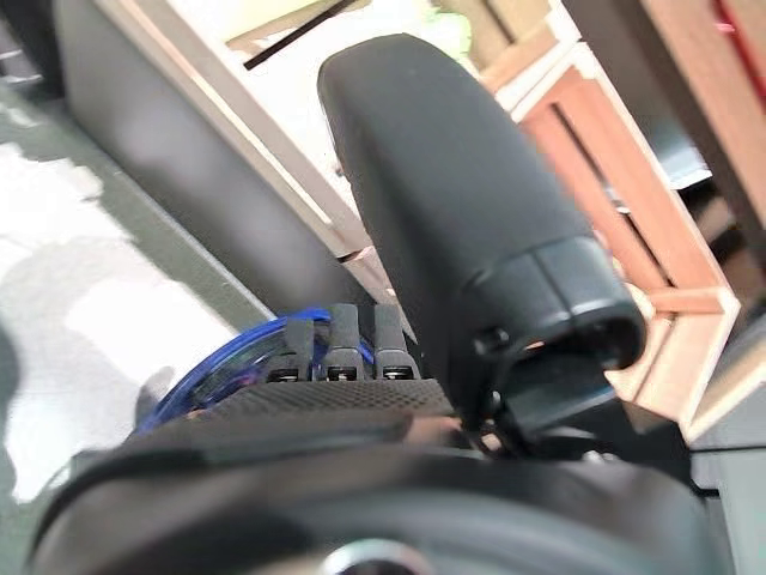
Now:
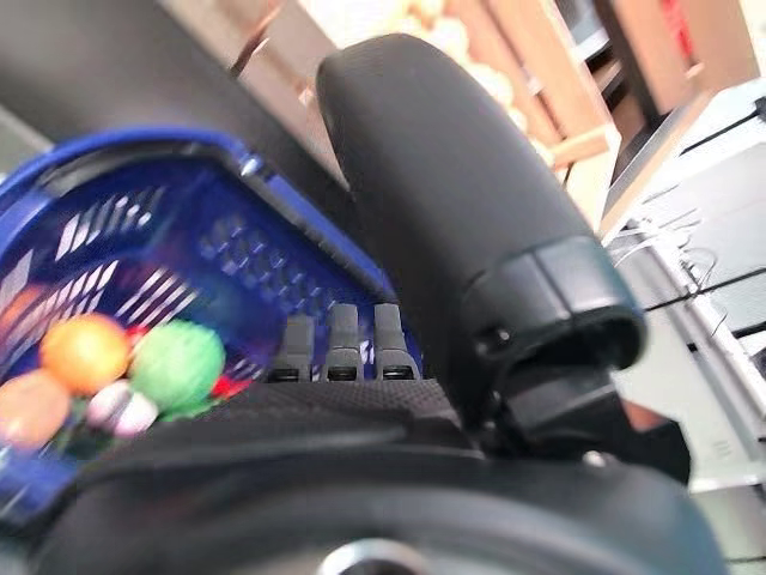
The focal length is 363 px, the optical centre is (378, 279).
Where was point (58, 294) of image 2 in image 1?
hidden
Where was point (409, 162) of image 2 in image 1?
on the gripper
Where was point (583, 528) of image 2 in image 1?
on the gripper
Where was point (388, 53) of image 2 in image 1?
on the gripper
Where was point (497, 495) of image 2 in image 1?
on the gripper
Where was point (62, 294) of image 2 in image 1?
hidden
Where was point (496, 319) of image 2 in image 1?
on the gripper
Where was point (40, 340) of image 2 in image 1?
hidden
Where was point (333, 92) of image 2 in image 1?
on the gripper
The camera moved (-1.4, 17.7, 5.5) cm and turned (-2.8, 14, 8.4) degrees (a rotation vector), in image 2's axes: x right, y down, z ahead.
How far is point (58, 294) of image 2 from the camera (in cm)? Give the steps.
In image 1: hidden, so can't triangulate
Estimated depth ≈ 32.3 cm
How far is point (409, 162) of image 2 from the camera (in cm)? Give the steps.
In image 1: it moves with the camera, so can't triangulate
Estimated depth ≈ 6.2 cm
